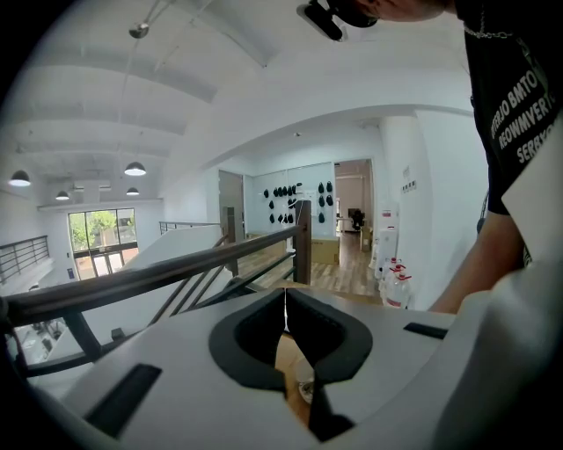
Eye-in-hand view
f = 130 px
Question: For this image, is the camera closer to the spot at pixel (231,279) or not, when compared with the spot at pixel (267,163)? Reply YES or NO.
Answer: YES.

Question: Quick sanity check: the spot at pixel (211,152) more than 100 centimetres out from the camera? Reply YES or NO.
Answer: YES.

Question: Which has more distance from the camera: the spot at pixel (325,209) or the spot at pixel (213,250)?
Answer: The spot at pixel (325,209).

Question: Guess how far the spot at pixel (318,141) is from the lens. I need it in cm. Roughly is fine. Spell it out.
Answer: Two hundred ninety-two centimetres.

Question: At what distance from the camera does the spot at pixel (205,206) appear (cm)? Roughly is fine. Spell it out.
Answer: Two hundred seventy-four centimetres.

